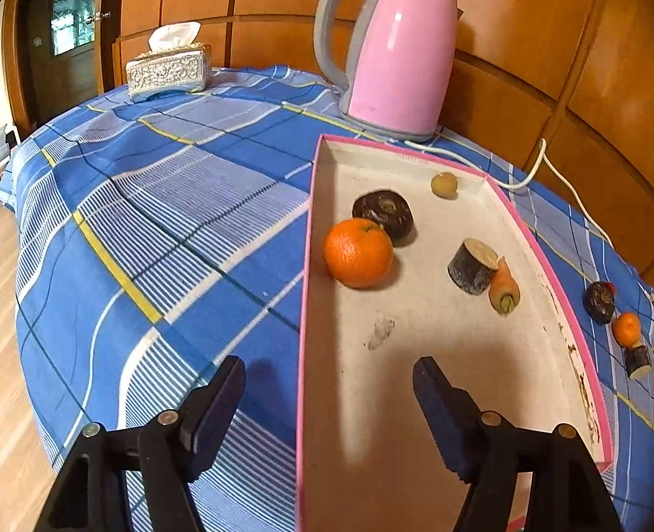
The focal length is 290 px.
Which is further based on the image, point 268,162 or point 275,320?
point 268,162

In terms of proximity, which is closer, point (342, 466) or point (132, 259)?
point (342, 466)

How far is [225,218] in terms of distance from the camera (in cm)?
20.0

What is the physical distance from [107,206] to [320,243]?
18.8 centimetres

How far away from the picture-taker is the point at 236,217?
203mm

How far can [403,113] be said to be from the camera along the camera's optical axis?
0.324 m

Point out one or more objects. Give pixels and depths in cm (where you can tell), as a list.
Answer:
- silver tissue box (170, 72): 40.3 cm
- pink kettle (396, 51): 26.7 cm
- pink-rimmed white tray (421, 426)
- small tan ball (443, 185): 25.5 cm
- dark cut chunk (473, 266): 17.1 cm

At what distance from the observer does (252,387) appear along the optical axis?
12.2 centimetres

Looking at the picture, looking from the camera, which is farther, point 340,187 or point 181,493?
point 340,187

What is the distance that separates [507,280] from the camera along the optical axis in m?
0.167

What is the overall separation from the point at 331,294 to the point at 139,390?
12.2cm

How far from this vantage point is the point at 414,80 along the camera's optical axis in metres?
0.291

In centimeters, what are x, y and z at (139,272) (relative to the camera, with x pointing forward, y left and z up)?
(15.3, 11.8, -0.3)

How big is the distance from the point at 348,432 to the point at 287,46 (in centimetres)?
72.7

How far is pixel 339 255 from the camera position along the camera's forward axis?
0.150 metres

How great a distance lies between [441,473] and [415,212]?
20.0 centimetres

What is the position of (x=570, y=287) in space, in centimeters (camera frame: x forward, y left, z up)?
(22.9, -26.7, -1.9)

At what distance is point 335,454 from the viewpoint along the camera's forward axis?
0.346 ft
